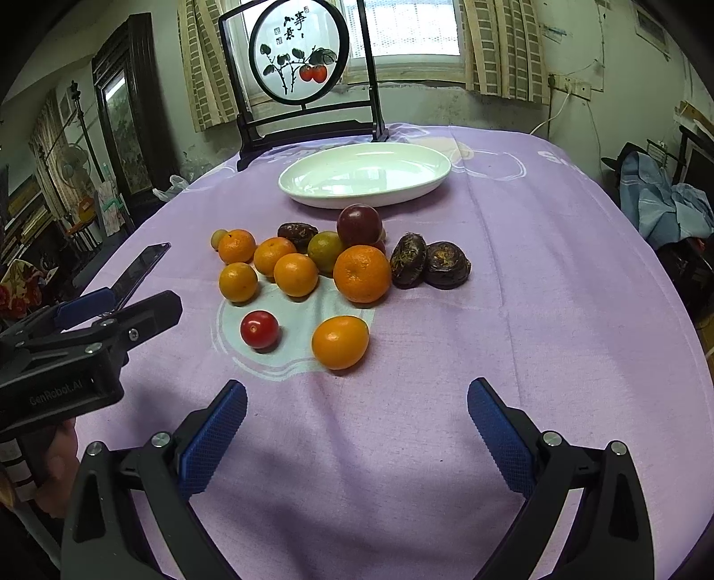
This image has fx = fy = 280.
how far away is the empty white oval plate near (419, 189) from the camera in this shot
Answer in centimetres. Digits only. 29.8
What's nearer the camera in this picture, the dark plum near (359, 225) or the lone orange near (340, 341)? lone orange
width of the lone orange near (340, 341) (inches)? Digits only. 1.5
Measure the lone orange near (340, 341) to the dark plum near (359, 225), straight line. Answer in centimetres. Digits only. 10.1
